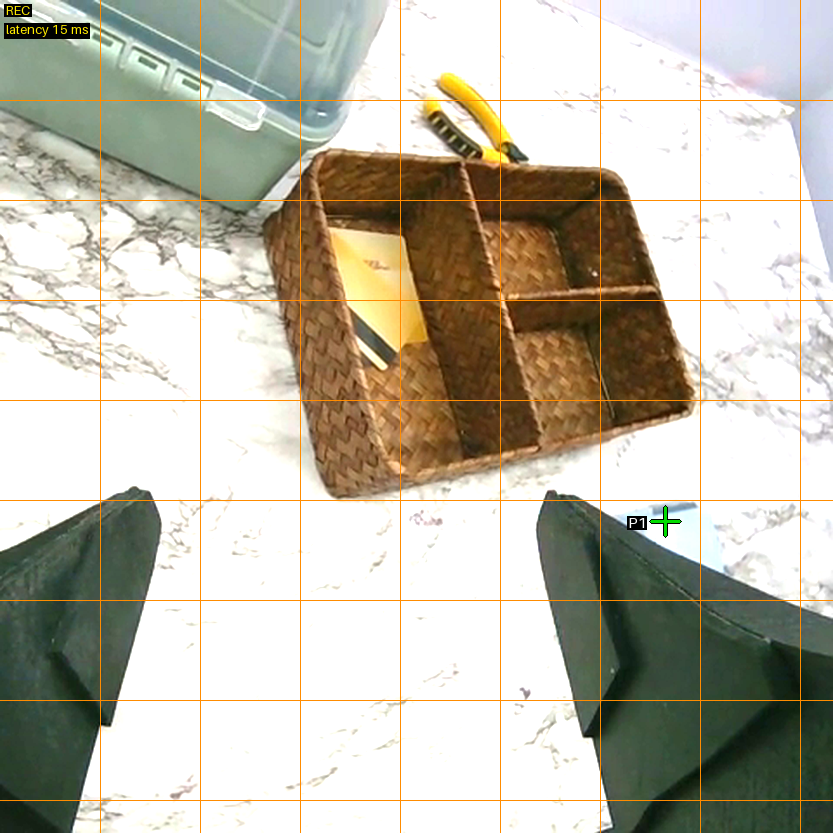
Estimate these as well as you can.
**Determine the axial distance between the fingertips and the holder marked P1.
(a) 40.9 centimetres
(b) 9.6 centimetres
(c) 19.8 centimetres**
c

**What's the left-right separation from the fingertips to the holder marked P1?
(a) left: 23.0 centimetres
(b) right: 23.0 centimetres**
b

